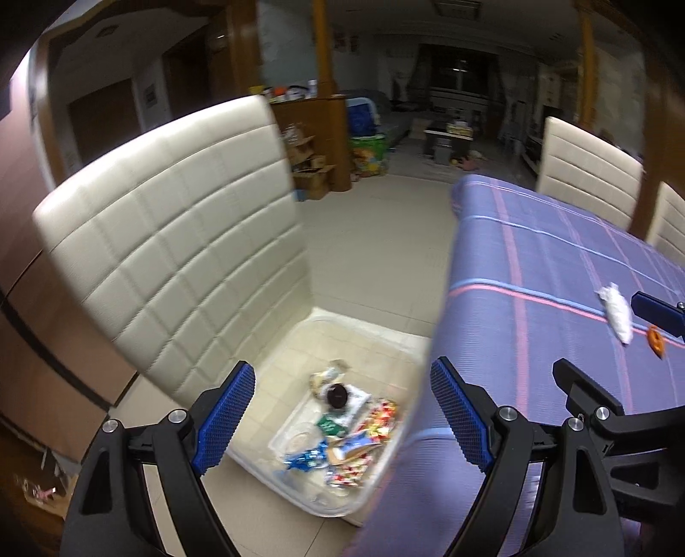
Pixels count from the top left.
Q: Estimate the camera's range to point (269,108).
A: approximately 186 cm
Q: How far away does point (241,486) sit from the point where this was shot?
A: approximately 69 cm
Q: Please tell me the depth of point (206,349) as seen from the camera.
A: approximately 37 cm
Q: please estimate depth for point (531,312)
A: approximately 23 cm
